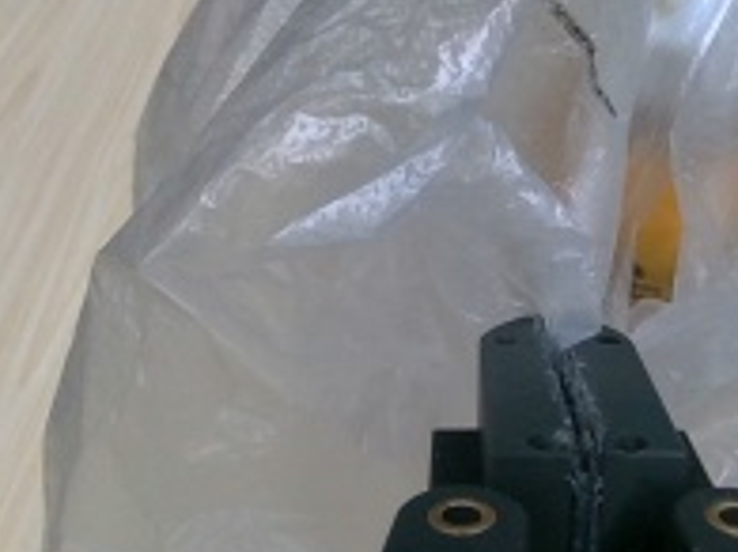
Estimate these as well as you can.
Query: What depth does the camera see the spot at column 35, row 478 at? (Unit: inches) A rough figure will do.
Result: 12 inches
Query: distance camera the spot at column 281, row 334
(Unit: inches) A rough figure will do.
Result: 6 inches
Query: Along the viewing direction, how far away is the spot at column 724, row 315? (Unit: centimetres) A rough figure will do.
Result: 13 centimetres
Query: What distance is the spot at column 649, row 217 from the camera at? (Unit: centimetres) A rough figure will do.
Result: 13 centimetres
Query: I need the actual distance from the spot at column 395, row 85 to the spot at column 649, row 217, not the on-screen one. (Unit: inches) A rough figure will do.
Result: 2 inches
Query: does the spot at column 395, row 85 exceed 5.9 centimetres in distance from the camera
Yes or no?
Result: Yes
